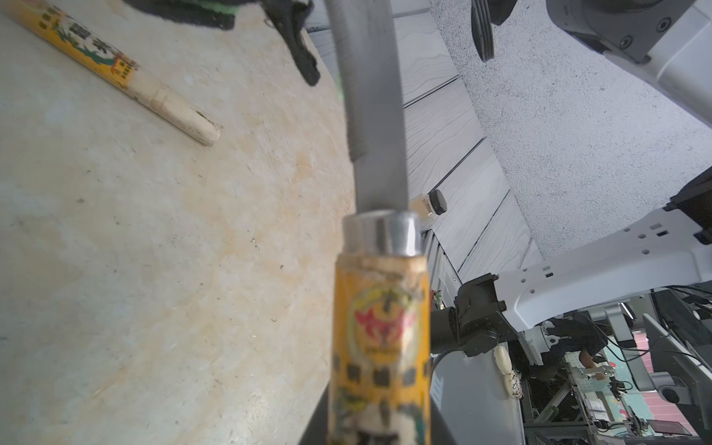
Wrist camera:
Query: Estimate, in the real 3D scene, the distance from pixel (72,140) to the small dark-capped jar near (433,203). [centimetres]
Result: 41.9
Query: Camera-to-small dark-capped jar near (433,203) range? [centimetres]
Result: 44.9
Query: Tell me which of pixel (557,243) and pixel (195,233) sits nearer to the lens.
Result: pixel (195,233)
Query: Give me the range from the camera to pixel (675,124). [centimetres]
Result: 42.5
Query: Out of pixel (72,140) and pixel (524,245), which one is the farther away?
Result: pixel (524,245)
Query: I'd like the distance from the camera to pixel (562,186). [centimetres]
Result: 53.2
